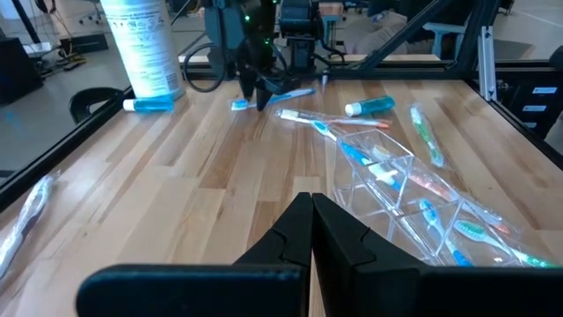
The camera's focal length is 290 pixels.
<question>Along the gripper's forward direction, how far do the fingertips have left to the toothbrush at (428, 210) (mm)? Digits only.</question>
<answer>194</answer>
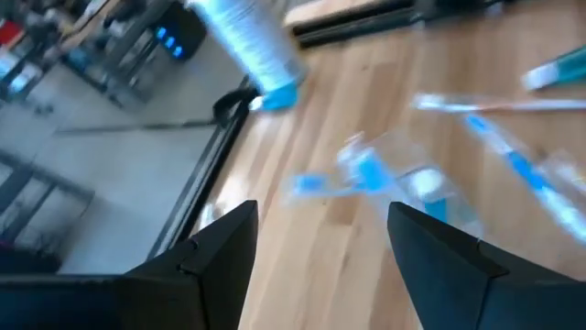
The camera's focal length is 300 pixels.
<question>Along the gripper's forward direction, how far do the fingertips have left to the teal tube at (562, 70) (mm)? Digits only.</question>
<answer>248</answer>
